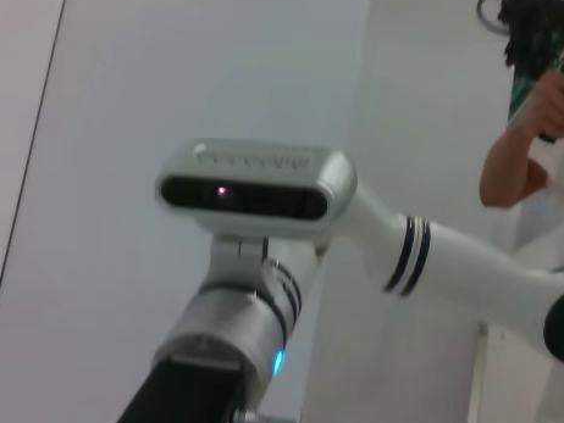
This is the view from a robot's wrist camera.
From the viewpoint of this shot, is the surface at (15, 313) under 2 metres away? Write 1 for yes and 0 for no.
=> 1
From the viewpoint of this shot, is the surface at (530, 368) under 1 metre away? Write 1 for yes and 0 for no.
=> 0
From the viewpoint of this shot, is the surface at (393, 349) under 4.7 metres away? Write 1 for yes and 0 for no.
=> 1
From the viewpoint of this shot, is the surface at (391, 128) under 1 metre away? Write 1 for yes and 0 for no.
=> 0
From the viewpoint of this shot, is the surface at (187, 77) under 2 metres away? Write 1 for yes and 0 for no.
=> 1
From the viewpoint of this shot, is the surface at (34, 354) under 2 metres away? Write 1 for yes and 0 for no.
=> 1
